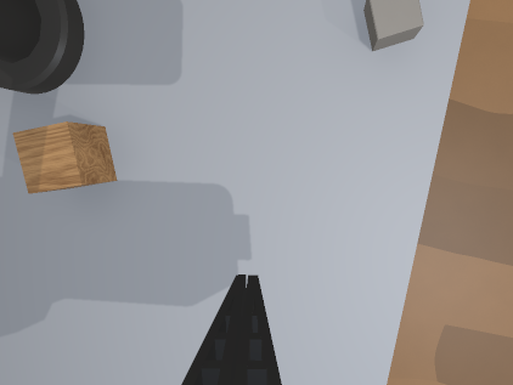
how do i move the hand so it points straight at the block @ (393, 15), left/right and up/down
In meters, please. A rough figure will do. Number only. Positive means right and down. (0.08, -0.11)
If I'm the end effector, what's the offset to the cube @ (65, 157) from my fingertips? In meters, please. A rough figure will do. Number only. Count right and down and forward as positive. (-0.13, -0.03, 0.10)
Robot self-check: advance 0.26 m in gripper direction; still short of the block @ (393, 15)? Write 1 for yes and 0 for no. 0
